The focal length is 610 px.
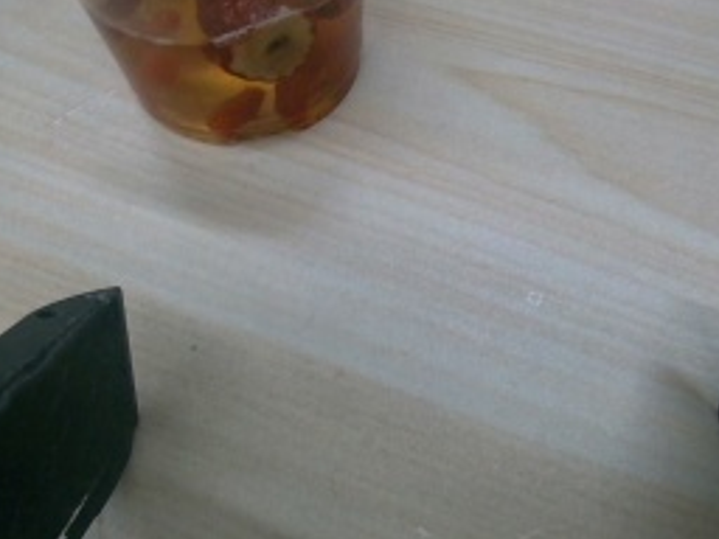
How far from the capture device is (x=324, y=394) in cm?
9.9

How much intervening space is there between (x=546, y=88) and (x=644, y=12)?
0.035m

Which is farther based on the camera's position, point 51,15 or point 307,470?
point 51,15

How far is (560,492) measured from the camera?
0.298ft

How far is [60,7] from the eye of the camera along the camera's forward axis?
0.142 metres

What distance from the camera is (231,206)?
0.116 m

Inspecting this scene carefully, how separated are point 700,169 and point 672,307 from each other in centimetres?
3.2

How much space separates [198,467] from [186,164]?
5.8 centimetres

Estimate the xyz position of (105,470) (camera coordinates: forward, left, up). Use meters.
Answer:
(0.080, 0.033, -0.026)

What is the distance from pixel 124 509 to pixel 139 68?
0.075 metres

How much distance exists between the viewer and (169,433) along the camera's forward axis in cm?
9.6

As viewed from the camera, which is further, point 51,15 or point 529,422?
point 51,15

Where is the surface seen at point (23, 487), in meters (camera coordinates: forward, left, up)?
(0.062, 0.034, -0.022)

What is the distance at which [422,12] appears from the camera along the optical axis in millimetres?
139

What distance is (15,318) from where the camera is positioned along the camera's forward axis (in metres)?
0.106

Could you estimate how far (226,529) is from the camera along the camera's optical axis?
90mm

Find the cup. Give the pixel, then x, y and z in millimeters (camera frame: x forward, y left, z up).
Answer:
(226,23), at (95, 21, 38)

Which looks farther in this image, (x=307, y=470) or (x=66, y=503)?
(x=307, y=470)
